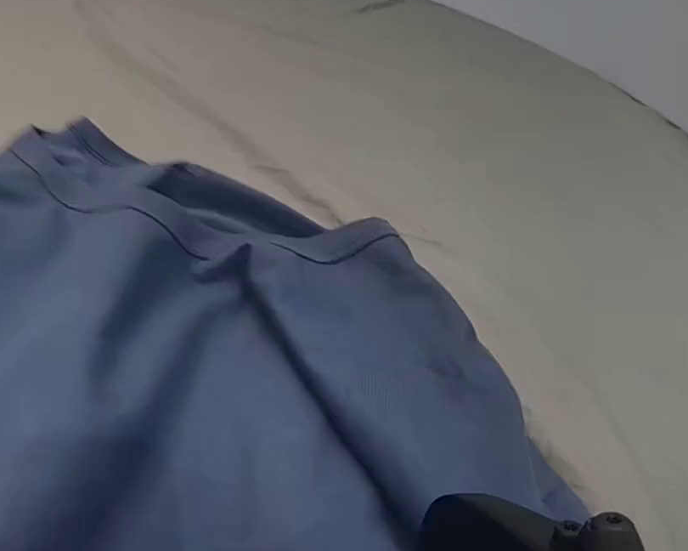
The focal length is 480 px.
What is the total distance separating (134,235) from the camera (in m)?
0.183

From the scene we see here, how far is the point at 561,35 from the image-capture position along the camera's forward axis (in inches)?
40.12

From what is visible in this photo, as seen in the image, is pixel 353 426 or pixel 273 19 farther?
pixel 273 19

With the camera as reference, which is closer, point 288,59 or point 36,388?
point 36,388

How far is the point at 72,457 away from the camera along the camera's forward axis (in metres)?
0.112

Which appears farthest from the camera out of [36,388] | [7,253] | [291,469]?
[7,253]

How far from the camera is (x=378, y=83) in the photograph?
1.417 feet

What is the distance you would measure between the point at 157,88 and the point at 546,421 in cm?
31.9

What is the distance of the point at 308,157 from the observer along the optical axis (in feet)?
0.977

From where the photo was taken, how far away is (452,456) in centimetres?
15.3

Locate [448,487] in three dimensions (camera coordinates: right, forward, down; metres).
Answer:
(0.036, 0.143, 0.064)

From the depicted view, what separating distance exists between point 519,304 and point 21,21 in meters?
0.508

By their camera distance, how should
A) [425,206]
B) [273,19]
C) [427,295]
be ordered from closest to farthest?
[427,295] → [425,206] → [273,19]

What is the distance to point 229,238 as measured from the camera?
0.214 meters

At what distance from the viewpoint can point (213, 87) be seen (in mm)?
338

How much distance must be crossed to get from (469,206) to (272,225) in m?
0.147

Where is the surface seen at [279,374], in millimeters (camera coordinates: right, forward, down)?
(-22, 168, 35)

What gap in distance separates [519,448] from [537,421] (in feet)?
0.158

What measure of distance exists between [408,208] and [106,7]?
1.358ft

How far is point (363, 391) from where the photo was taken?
16.4cm

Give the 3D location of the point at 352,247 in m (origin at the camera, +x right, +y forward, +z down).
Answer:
(0.004, 0.227, -0.013)
